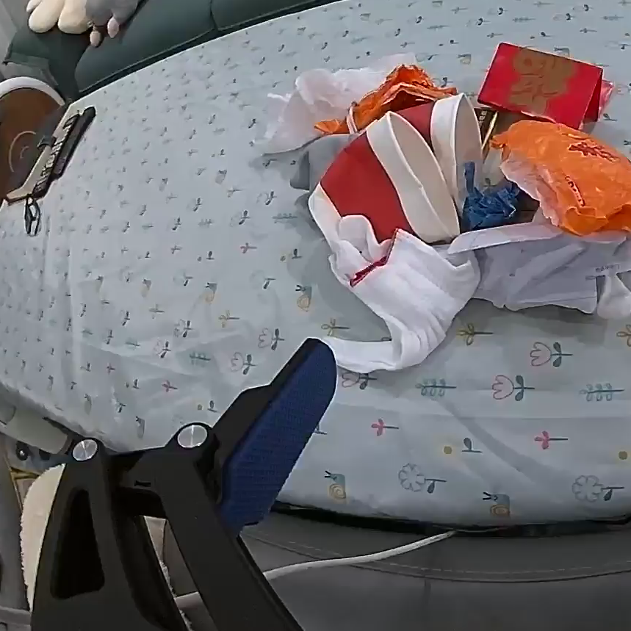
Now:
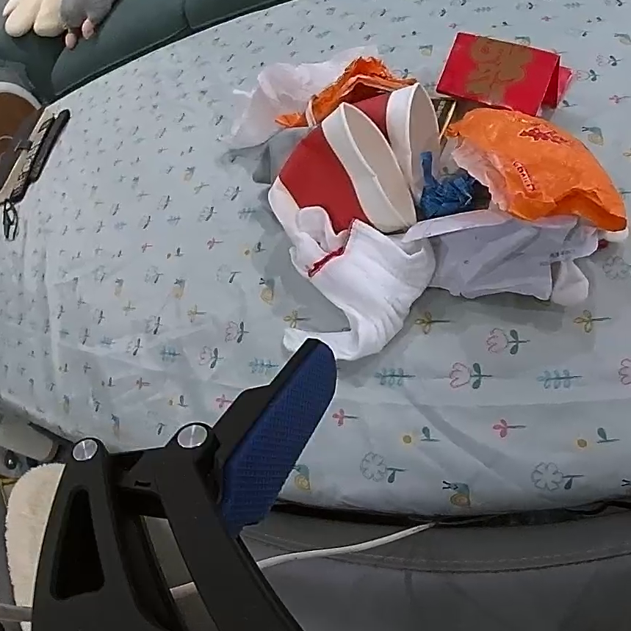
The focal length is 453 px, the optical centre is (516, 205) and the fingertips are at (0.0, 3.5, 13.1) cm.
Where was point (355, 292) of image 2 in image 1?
[397, 302]
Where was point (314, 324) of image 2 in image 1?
[354, 333]
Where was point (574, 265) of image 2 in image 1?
[618, 279]
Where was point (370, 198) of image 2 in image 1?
[416, 209]
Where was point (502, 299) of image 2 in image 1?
[546, 312]
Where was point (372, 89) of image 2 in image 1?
[414, 97]
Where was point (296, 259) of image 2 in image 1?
[336, 267]
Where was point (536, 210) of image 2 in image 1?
[588, 225]
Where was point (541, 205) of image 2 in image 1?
[593, 220]
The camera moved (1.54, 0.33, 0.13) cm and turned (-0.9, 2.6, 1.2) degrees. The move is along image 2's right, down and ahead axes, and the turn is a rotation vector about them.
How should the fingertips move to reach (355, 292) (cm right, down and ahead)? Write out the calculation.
Same point in image 1: (397, 302)
Lens distortion: too large to triangulate
Estimated depth: about 25.4 cm
Right of the camera: about -9.6 cm
Down from the camera: about 5.2 cm
Offset = (right, down, depth) - fingertips = (-9.6, 5.2, 25.4) - (0.0, 3.5, 13.1) = (-9.6, 1.7, 12.3) cm
Between the fingers? no
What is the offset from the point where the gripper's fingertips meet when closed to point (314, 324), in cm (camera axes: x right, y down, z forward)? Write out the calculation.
Same point in image 1: (354, 333)
Lens distortion: too large to triangulate
Estimated depth: about 27.1 cm
Right of the camera: about -13.3 cm
Down from the camera: about 7.9 cm
Offset = (right, down, depth) - fingertips = (-13.3, 7.9, 27.1) - (0.0, 3.5, 13.1) = (-13.3, 4.4, 14.0) cm
Between the fingers? no
